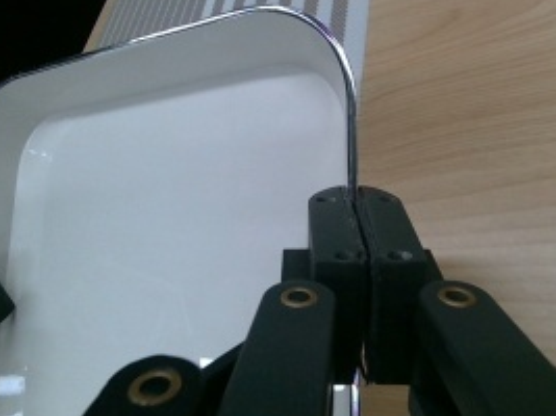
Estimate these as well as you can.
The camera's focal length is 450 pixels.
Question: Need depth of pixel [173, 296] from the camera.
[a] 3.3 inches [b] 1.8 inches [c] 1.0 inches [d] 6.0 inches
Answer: d

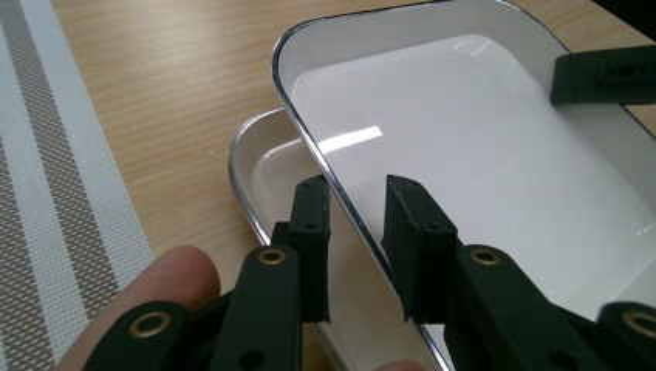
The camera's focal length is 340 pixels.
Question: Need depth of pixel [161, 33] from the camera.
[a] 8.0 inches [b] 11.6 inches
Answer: a

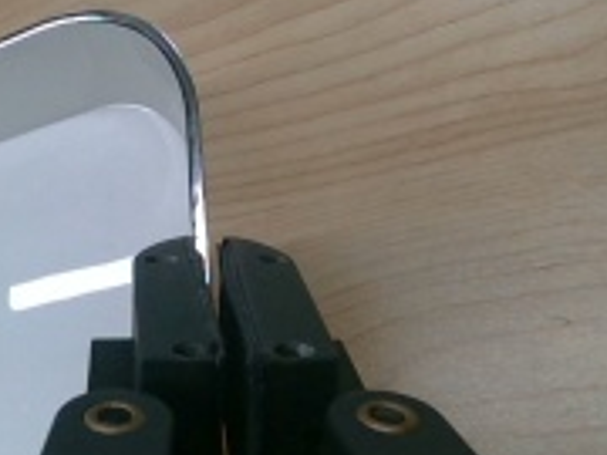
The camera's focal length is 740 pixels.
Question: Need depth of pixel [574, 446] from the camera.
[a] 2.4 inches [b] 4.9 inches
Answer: b

